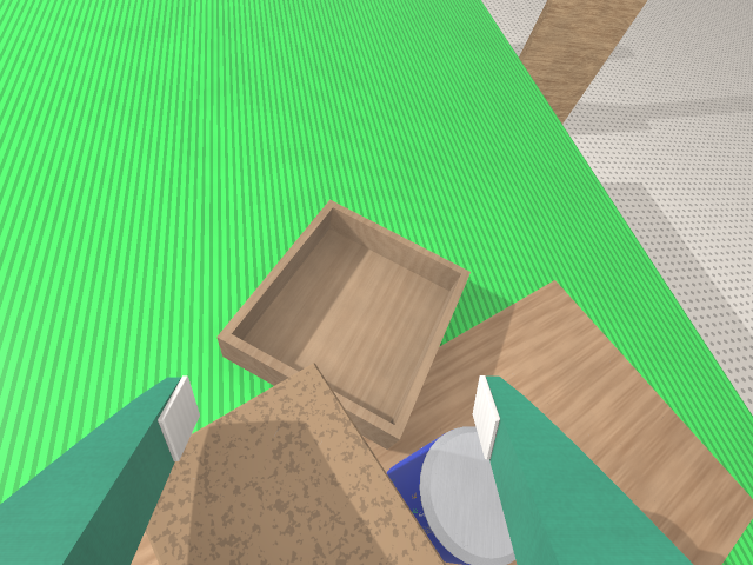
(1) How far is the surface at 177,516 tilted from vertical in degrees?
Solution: 90
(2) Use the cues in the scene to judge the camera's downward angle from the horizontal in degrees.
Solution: 56
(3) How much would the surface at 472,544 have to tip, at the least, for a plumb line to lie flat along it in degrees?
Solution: 90
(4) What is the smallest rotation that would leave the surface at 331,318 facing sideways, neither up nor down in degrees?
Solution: 90
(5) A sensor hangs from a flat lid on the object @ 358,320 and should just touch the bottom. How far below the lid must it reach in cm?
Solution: 3.3
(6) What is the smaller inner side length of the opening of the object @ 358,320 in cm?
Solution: 14.2
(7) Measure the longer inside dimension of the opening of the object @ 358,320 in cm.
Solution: 16.0
